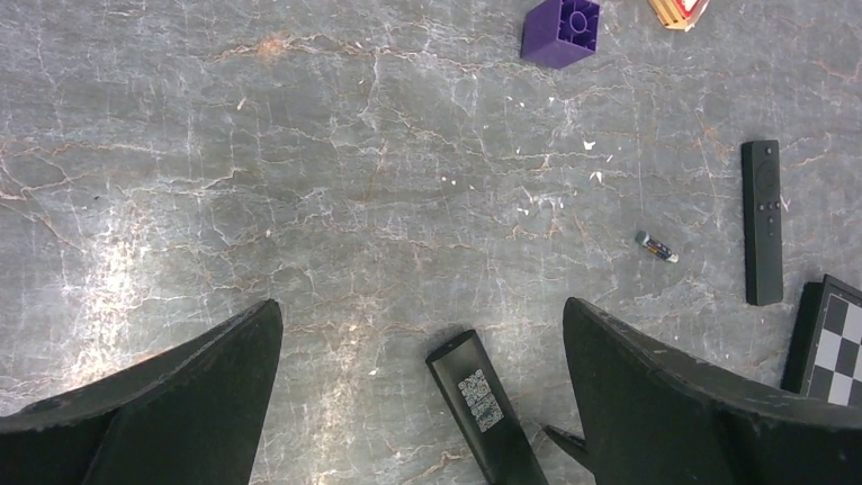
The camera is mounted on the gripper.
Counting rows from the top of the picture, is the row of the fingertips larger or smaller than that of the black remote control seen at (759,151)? larger
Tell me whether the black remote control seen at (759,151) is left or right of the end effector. right
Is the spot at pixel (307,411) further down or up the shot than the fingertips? down
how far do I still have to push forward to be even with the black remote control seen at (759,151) 10.2 inches
